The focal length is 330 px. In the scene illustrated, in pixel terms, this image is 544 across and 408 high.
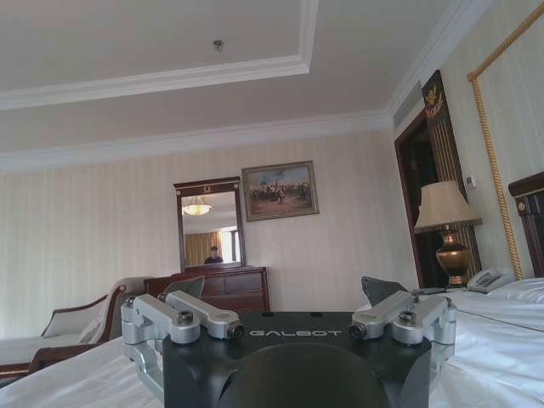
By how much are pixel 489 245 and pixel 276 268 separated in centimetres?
194.6

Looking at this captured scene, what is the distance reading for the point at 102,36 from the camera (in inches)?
92.16

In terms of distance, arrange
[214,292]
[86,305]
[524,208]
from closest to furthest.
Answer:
[524,208]
[214,292]
[86,305]

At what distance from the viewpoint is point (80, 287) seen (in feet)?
11.624

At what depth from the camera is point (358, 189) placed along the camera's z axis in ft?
11.866

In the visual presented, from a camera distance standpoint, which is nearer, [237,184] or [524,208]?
[524,208]

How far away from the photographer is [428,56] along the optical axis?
8.828ft

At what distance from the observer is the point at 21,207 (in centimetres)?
371.6

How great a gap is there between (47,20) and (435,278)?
12.264 feet

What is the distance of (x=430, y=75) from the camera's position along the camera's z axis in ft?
8.902

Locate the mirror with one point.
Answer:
(209, 225)

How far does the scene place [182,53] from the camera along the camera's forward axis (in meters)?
2.611

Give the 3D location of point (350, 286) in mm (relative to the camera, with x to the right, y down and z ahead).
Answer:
(849, 830, 3437)

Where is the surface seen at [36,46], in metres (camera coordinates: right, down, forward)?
(-1.651, -1.145, 2.356)

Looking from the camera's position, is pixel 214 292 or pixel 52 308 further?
pixel 52 308

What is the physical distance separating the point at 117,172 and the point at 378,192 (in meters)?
2.909

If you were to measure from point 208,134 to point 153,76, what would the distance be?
1037 mm

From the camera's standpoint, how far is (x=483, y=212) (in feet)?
7.263
